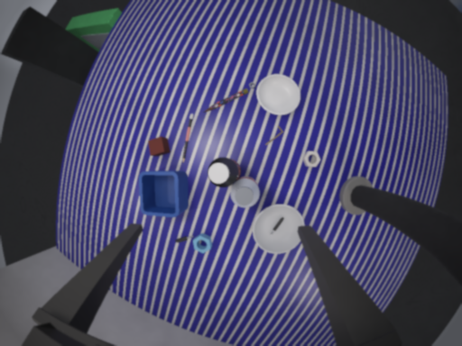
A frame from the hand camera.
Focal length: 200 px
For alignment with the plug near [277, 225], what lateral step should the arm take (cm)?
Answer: 10.2 to the right
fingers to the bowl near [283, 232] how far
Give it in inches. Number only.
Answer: 14.2
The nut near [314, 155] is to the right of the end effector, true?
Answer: yes
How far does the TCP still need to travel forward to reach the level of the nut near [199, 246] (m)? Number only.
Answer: 0.269
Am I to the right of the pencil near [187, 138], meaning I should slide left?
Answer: yes
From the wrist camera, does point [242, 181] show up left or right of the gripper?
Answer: right
